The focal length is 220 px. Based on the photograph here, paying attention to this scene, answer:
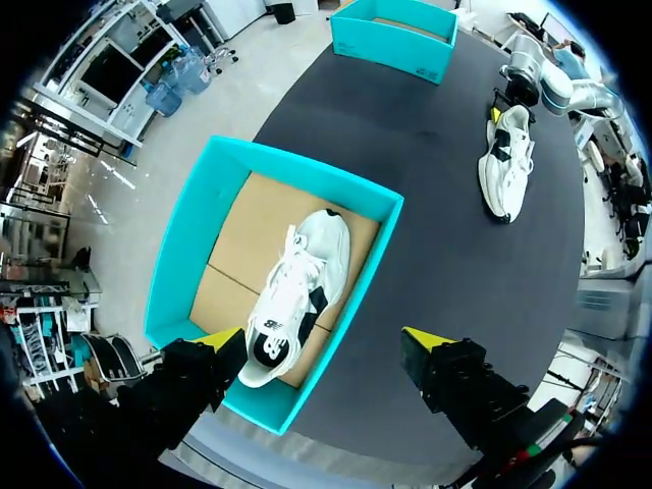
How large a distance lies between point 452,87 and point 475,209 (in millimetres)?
353

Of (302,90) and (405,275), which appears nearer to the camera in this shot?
(405,275)

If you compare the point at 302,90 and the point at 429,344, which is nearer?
the point at 429,344

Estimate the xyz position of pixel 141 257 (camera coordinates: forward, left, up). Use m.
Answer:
(1.341, 1.559, -0.065)

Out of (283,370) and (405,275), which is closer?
(283,370)

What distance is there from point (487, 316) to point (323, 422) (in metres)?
0.407

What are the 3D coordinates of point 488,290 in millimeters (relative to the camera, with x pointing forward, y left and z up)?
(333, -328, -82)

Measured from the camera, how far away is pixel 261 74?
1.345 meters

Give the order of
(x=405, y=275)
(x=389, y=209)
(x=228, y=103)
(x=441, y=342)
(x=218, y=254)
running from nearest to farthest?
(x=441, y=342) < (x=389, y=209) < (x=405, y=275) < (x=218, y=254) < (x=228, y=103)

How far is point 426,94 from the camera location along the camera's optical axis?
1.235 feet

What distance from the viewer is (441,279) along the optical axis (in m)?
0.349

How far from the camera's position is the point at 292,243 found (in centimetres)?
27.8

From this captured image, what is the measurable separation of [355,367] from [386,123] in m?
0.488

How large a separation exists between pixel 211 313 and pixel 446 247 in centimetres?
48.3

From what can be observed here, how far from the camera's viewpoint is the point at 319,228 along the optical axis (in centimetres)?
31.6

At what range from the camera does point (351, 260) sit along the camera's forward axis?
36.8 cm

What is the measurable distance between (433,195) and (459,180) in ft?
0.249

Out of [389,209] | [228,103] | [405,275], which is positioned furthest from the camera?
[228,103]

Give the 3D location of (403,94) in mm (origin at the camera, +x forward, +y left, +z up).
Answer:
(383, -187, 365)

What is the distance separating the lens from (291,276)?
0.922 ft

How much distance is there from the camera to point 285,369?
0.284 meters

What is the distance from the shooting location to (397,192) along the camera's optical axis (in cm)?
37.0

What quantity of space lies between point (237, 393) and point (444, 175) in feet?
1.789
